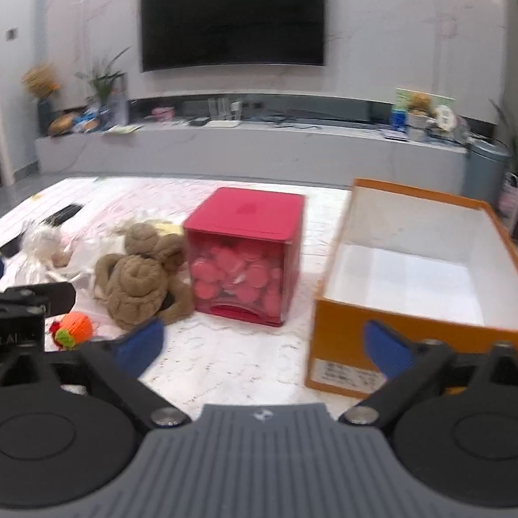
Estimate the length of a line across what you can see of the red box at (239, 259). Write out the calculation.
Physical span ≈ 15.5 cm
Edges: (234, 318), (247, 189)
Span in the image = √((247 - 234)² + (318 - 189)²) = 130 px
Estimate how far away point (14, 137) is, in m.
1.957
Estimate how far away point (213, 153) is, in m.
1.855
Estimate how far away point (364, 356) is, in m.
0.247
